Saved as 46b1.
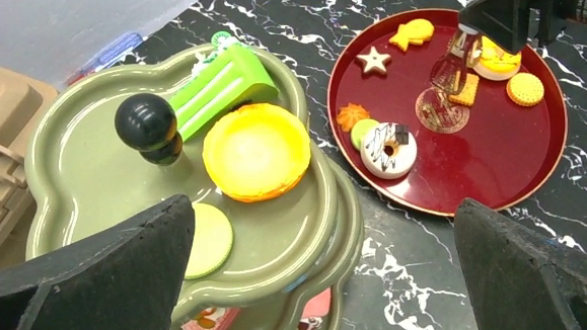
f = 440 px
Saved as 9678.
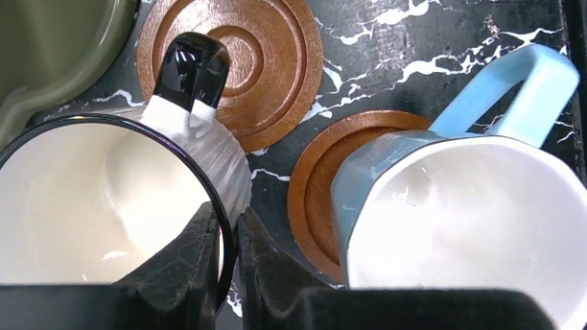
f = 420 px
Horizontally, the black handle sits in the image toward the left.
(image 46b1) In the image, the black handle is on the left.
